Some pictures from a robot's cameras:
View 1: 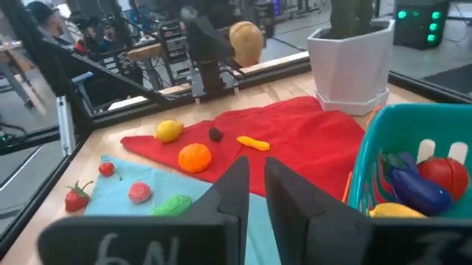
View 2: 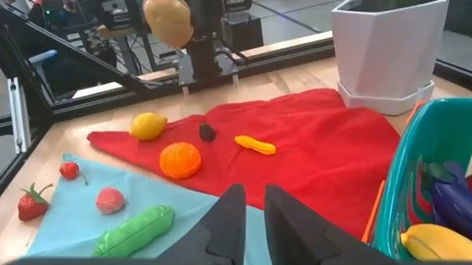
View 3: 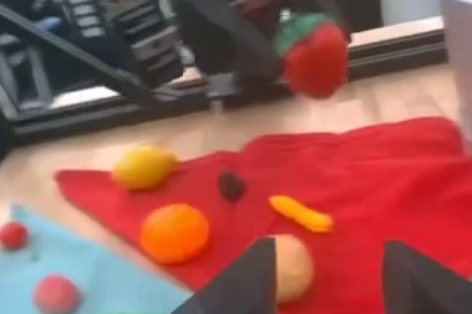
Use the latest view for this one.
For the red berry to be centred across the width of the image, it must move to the right.
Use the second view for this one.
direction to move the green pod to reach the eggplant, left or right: right
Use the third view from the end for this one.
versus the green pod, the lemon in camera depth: farther
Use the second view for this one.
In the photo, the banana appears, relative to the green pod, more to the right.
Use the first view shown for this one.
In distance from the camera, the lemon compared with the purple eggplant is farther.
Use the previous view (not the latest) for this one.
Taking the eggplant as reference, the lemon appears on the left side in the photo.
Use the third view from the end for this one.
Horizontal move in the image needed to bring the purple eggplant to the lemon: left.
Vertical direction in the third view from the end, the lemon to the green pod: down.
